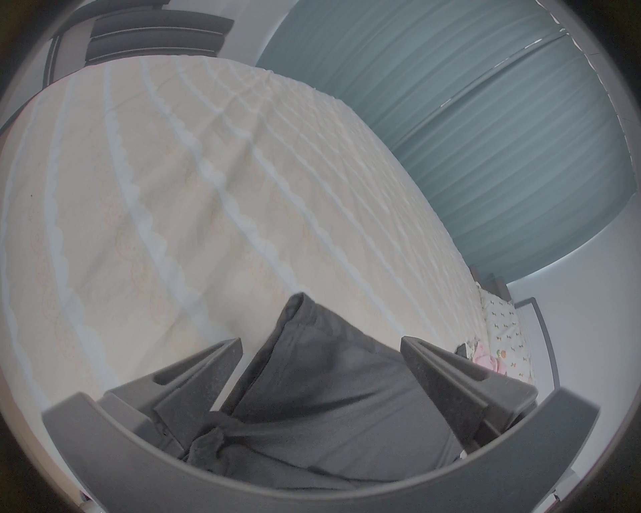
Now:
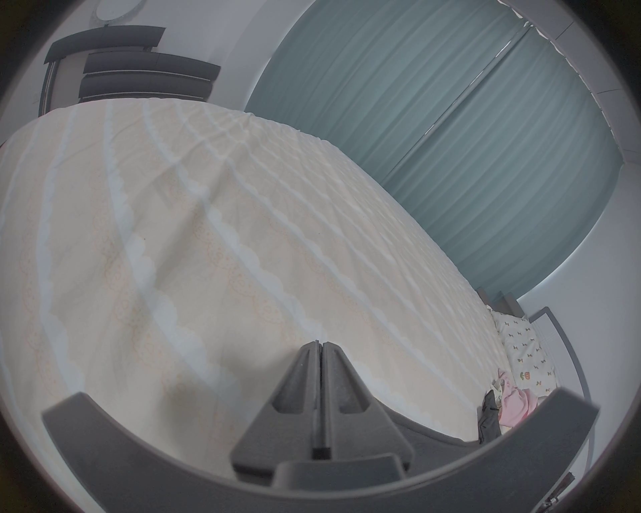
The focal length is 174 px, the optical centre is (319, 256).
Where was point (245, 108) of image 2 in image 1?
[259, 63]
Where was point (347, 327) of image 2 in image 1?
[346, 240]
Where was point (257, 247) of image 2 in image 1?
[287, 178]
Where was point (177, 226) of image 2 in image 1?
[232, 156]
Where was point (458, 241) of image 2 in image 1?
[459, 216]
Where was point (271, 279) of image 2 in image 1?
[296, 198]
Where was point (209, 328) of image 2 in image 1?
[259, 217]
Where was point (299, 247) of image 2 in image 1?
[315, 183]
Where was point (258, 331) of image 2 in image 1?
[288, 225]
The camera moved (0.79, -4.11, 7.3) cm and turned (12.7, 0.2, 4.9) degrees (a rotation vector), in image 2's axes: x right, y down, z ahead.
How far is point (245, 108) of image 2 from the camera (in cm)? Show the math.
Same point in image 1: (259, 63)
Lens distortion: too large to triangulate
Estimated depth ≈ 148.0 cm
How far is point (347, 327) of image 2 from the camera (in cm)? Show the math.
Same point in image 1: (346, 240)
Lens distortion: small
Corrected for the turn = (346, 240) rotated by (-12.7, -0.2, -4.9) degrees = (346, 276)
Disparity in y = 276 - 327 = -51 px
Pixels from centre = 276 - 256 = 20 px
Depth = (focal length × move down - pixels from centre × move ahead) / disparity = (174 × (-4.11) - 20 × 7.3) / (-51) = (-715.14 - 146) / (-51) = -861.14 / (-51) = 16.9 cm
